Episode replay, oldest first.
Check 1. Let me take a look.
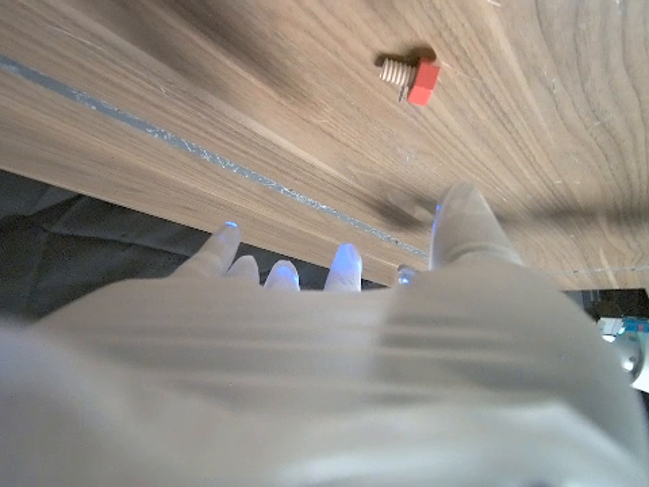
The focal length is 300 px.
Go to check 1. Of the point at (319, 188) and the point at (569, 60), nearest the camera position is the point at (569, 60).
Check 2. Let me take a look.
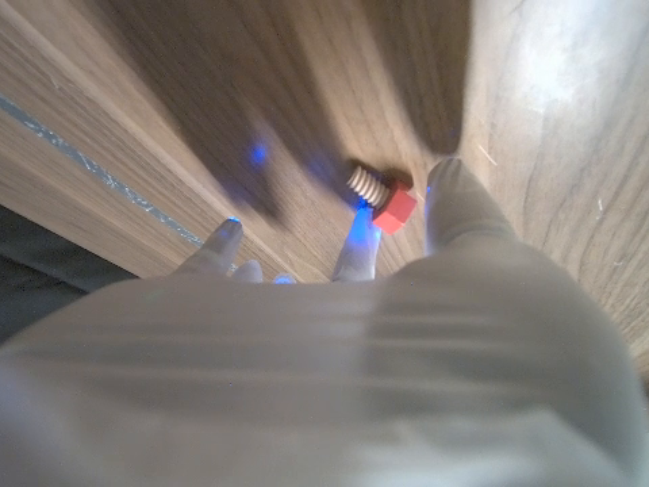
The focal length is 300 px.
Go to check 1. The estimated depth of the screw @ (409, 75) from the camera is 20 centimetres.
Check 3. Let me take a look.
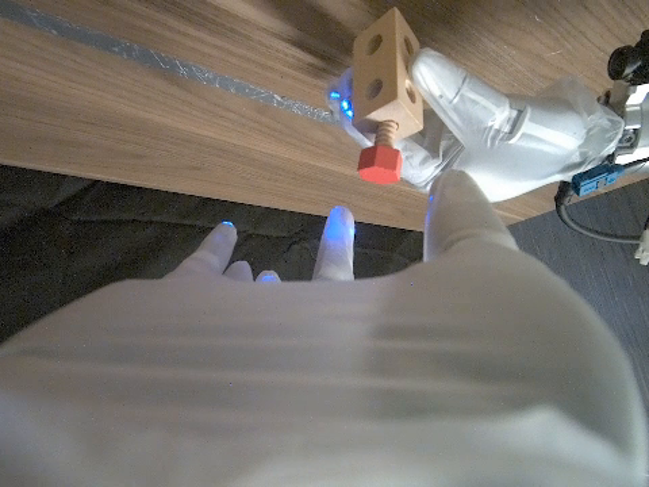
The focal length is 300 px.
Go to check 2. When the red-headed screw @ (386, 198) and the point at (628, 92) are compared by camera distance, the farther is the red-headed screw @ (386, 198).
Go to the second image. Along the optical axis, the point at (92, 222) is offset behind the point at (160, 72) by 19 centimetres.
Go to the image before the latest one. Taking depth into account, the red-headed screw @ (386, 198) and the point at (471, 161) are 4 centimetres apart.
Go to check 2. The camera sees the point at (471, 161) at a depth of 14 centimetres.
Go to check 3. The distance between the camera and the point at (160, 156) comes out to 41 centimetres.
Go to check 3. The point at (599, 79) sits 39 centimetres from the camera.
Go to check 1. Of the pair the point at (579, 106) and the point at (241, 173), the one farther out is the point at (241, 173).
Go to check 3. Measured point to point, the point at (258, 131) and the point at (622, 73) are 35 centimetres apart.
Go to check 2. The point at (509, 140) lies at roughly 13 centimetres from the camera.
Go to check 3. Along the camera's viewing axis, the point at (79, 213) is 43 centimetres out.
